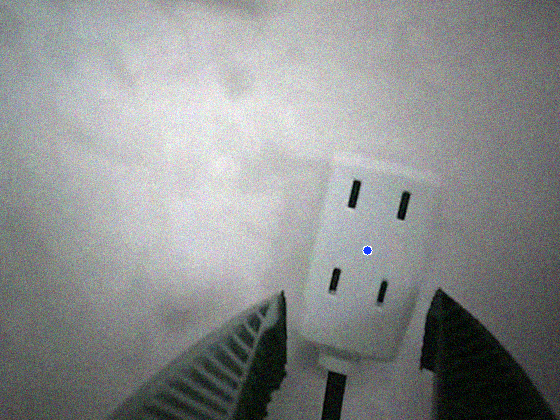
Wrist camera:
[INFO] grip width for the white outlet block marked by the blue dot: 3 cm.
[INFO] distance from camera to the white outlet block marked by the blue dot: 12 cm.
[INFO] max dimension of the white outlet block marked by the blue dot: 5 cm.
